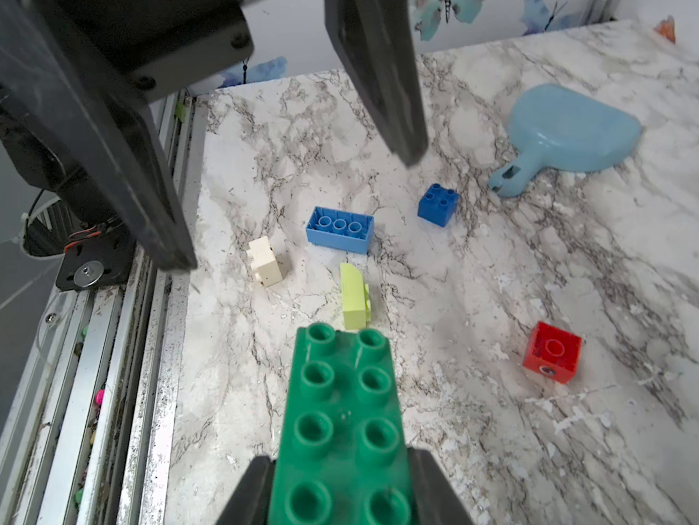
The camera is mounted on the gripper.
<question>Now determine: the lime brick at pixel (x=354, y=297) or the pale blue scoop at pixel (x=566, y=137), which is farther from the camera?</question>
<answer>the pale blue scoop</answer>
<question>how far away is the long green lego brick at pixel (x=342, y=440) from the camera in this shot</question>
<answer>approx. 8.6 centimetres</answer>
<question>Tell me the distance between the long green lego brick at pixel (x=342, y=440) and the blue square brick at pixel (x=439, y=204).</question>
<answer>approx. 31.4 centimetres</answer>
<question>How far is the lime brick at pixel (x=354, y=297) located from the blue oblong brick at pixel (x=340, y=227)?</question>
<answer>approx. 9.3 centimetres</answer>
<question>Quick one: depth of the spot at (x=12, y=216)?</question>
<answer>approx. 42.1 centimetres</answer>
